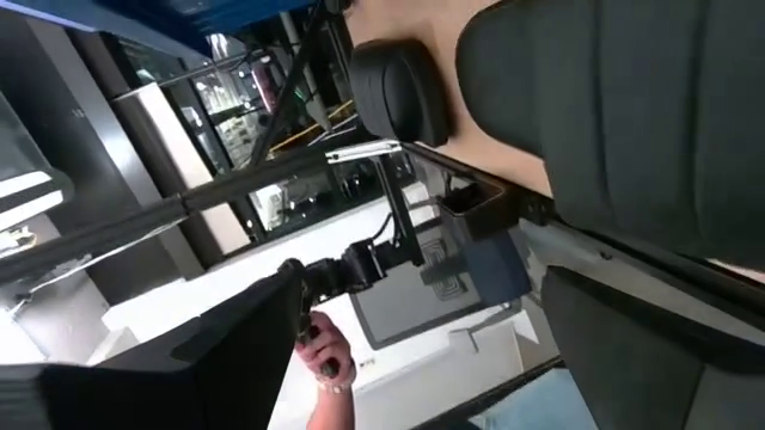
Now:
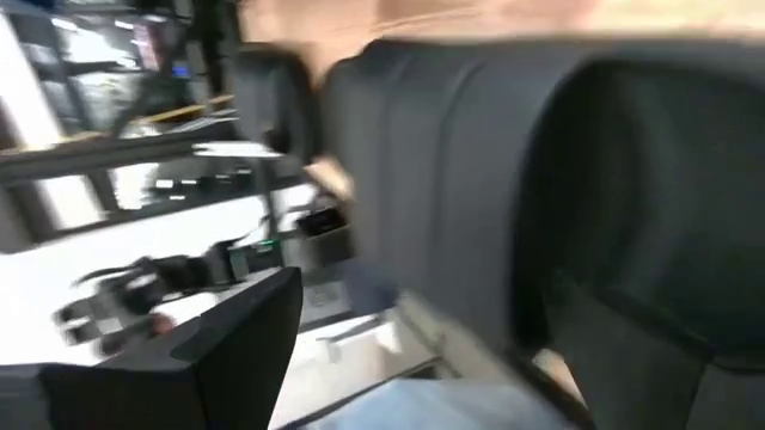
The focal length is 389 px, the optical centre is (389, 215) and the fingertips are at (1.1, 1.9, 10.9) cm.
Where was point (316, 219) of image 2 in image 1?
[463, 194]
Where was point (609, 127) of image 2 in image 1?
out of view
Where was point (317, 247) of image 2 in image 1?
[466, 224]
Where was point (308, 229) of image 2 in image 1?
[455, 207]
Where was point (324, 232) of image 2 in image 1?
[473, 206]
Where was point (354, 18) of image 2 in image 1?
out of view
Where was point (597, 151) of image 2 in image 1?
out of view
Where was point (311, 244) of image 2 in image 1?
[461, 220]
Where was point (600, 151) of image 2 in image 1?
out of view
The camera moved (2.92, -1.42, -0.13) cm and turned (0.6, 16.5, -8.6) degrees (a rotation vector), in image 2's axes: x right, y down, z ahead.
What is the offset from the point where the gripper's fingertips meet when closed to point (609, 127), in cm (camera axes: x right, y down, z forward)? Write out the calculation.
Match in image 1: out of view, so can't triangulate
Depth ~ 9.0 cm
Right of the camera = (x - centre x) * depth / focal length = (609 - 389) * 9.0 / 389 = 5.1 cm
Down from the camera = (y - centre y) * depth / focal length = (127 - 215) * 9.0 / 389 = -2.0 cm
From the fingertips = (right, down, depth) - fingertips = (5.1, -2.0, 9.0) - (1.1, 1.9, 10.9) = (4.0, -3.9, -1.9) cm
Between the fingers? no
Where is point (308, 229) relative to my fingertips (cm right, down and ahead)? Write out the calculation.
Match in image 1: (455, 207)
Lens distortion: small
Corrected for the turn = (455, 207) rotated by (-0.6, -16.5, 8.6) degrees = (343, 213)
Parallax in x = 343 - 308 = 35 px
Pixels from centre = 343 - 389 = -46 px
Depth = (focal length * move right - pixels from centre * move ahead) / parallax = (389 * 2.92 - (-46) * (-0.13)) / 35 = (1135.88 - 5.98) / 35 = 1129.9 / 35 = 32.3 cm
Right of the camera = (x - centre x) * depth / focal length = (308 - 389) * 32.3 / 389 = -6.7 cm
Down from the camera = (y - centre y) * depth / focal length = (229 - 215) * 32.3 / 389 = 1.2 cm
From the fingertips = (right, down, depth) - fingertips = (-6.7, 1.2, 32.3) - (1.1, 1.9, 10.9) = (-7.8, -0.7, 21.4) cm
Between the fingers? no
